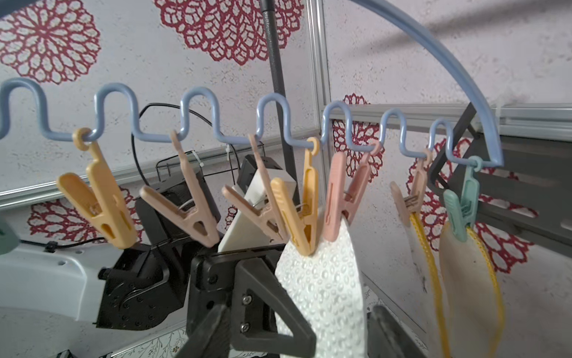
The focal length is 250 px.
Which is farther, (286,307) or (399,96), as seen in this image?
(399,96)

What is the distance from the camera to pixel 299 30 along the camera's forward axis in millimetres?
641

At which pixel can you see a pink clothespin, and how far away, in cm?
(342, 200), 15.9 cm

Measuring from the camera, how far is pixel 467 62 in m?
0.327

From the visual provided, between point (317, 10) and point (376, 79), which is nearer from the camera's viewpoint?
point (376, 79)

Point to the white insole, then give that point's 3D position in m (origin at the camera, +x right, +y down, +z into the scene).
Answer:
(323, 293), at (0.024, 0.068, 0.157)

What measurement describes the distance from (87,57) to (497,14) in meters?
0.688

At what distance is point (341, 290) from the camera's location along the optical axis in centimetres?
14.5

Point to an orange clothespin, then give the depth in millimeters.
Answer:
(301, 224), 164 millimeters

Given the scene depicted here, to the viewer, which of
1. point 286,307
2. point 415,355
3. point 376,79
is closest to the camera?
point 415,355

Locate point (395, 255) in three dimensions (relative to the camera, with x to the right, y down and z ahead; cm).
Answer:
(25.8, 16.6, 56.7)

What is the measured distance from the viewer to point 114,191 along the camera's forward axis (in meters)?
0.158

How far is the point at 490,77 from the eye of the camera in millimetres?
305

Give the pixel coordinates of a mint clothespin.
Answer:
[459, 208]

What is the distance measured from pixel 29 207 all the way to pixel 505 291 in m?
0.883

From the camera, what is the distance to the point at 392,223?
554 millimetres

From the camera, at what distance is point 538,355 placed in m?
0.325

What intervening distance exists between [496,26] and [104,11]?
66.2 centimetres

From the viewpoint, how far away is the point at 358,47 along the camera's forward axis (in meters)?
0.527

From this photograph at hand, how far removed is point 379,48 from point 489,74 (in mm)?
215

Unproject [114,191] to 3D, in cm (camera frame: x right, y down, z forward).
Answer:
(-10.5, 0.7, 15.8)
